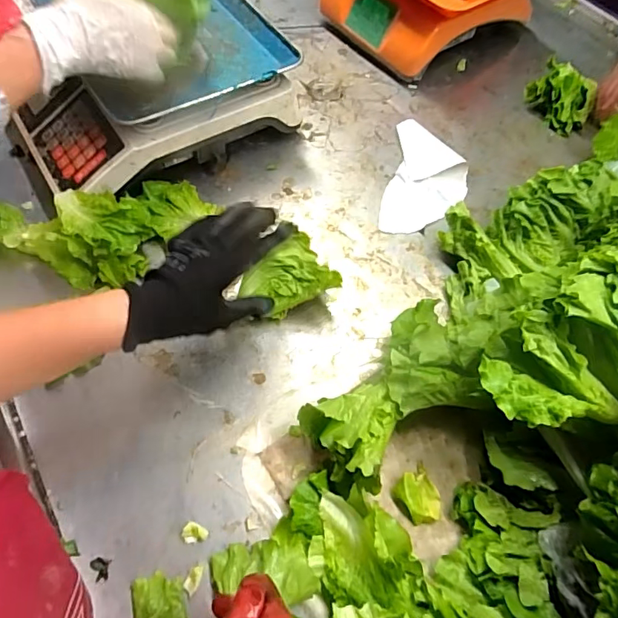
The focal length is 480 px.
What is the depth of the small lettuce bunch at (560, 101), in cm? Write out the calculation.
Edge pixels: (529, 82), (585, 124)
Actual size: about 10.1 cm
Size in pixels = sqrt((585 - 529)^2 + (124 - 82)^2) = 70 px
Distance from the camera = focal length * actual size / size in pixels = 480 * 10.1 / 70 = 69.3 cm
